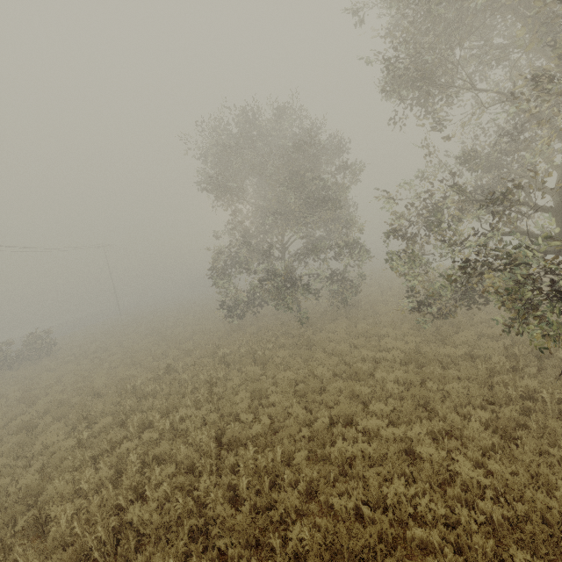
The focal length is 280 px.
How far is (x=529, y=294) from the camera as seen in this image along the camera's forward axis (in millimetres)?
6238

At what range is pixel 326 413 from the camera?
8.18 metres

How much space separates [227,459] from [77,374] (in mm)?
15379

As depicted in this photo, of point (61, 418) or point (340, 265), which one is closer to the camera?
point (61, 418)

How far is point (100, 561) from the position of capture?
17.3 feet

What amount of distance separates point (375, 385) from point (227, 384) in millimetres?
5648

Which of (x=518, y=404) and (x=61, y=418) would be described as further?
(x=61, y=418)

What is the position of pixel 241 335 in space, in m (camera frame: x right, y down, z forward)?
(-2.40, 3.37, 17.23)

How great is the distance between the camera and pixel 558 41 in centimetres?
673

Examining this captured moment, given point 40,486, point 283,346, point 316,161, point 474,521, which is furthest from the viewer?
point 316,161

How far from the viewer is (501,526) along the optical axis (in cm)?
460

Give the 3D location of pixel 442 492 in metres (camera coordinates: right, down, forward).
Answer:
(3.03, 3.97, 5.28)

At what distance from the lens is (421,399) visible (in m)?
7.73

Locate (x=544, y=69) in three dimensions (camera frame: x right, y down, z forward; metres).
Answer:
(5.10, -4.08, 5.43)

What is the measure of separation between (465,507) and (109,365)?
20.7m

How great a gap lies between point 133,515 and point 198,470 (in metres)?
1.89

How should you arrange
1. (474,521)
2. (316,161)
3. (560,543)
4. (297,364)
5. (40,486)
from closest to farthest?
(560,543)
(474,521)
(40,486)
(297,364)
(316,161)

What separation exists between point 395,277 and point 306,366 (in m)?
19.3

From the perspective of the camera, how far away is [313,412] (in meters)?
8.36

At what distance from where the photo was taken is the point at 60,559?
5605 mm

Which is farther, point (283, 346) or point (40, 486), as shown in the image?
point (283, 346)
